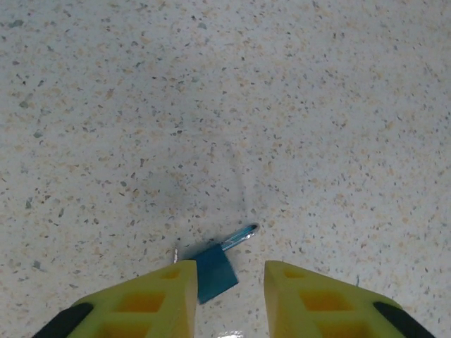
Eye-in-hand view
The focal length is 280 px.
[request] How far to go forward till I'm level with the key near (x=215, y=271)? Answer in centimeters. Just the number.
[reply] 4.4
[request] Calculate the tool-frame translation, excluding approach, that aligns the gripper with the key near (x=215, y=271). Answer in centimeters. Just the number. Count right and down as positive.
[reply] -0.7, 4.5
